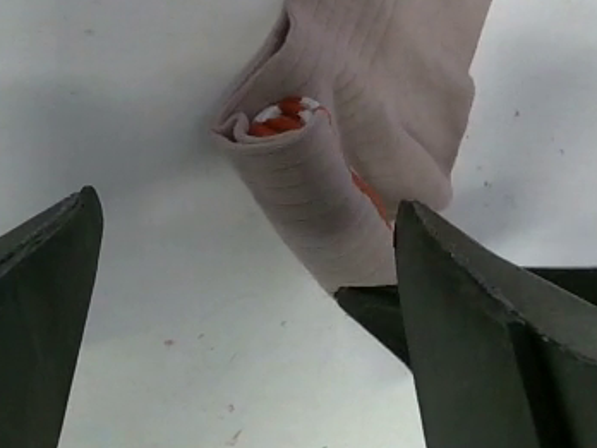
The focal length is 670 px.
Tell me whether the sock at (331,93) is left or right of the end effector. Right.
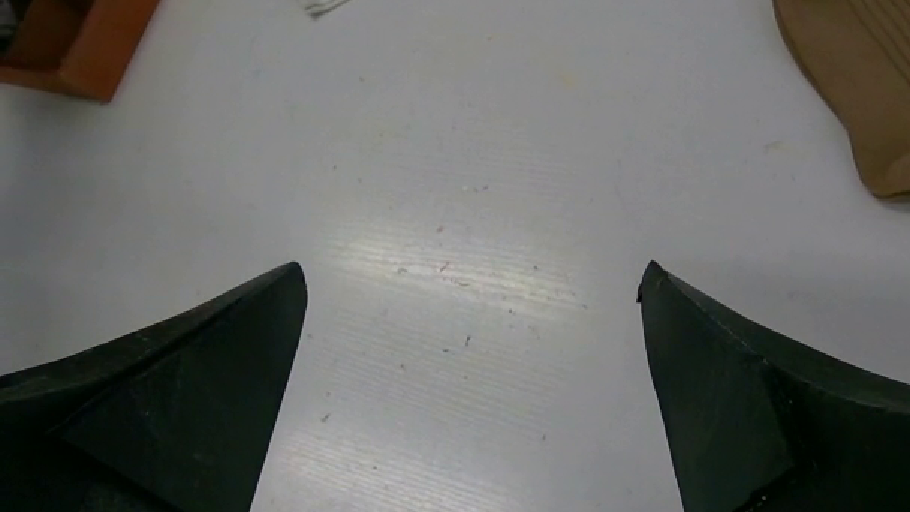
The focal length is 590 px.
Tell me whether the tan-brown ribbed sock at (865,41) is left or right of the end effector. Right.
